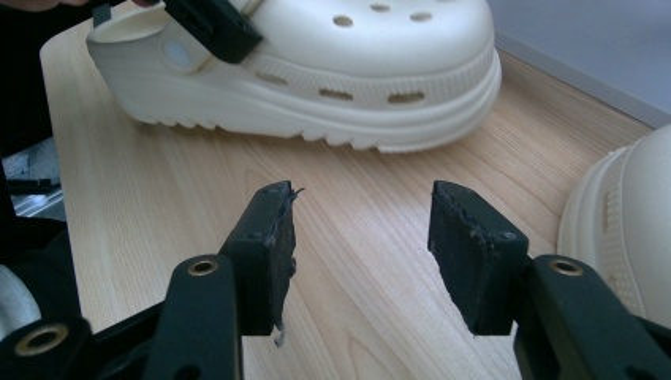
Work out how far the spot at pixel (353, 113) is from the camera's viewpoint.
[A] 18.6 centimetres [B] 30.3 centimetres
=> A
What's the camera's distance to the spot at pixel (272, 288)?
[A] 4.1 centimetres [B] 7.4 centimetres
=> B
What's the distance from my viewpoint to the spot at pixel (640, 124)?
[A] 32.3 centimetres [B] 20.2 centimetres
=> B
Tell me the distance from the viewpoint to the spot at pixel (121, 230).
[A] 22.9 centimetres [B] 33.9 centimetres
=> A
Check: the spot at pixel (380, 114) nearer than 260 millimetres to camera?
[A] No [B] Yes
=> B
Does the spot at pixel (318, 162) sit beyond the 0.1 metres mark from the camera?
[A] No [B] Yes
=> B
